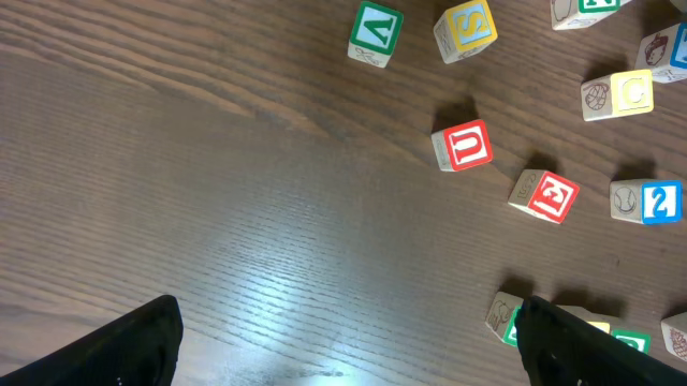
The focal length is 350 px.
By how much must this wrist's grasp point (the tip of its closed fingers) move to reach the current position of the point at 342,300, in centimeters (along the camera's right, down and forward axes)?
(-0.2, 5.2, 18.3)

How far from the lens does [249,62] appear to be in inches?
10.27

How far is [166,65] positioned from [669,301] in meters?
0.445

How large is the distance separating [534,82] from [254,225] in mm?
244

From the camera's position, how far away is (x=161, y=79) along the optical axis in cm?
26.0

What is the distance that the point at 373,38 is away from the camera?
0.233m

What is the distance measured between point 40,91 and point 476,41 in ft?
1.044

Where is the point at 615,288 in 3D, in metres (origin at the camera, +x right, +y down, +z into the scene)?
(0.222, 0.079, 0.285)

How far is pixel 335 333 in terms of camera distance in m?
0.280

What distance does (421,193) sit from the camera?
27.3 centimetres

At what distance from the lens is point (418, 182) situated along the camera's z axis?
27.3 centimetres

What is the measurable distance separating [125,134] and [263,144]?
0.105 m

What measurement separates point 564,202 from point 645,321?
0.474 feet

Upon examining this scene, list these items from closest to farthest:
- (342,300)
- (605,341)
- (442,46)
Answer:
(605,341)
(442,46)
(342,300)

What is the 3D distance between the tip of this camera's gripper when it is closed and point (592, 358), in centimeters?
5.6

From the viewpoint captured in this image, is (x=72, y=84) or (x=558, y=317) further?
(x=72, y=84)

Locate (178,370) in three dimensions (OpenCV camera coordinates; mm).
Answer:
(-135, 142, 278)

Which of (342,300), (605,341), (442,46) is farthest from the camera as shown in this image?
(342,300)

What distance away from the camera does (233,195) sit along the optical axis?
26.8cm

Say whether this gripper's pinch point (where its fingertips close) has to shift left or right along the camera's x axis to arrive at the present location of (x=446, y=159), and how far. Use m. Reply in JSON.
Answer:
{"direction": "right", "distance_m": 0.073}

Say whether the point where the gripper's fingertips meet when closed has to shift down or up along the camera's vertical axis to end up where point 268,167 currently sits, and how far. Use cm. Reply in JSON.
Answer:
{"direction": "up", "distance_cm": 5.4}

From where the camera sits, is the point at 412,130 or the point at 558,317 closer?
the point at 558,317

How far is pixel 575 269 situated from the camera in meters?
0.283

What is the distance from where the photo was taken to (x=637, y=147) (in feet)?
0.905

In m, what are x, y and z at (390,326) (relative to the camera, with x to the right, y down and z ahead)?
(0.035, 0.107, 0.281)

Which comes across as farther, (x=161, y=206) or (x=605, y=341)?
(x=161, y=206)

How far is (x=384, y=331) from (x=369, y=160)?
0.455ft
